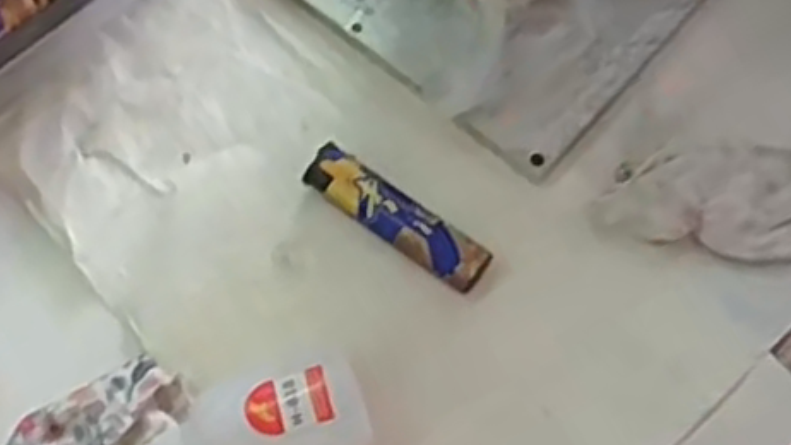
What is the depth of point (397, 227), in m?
0.428
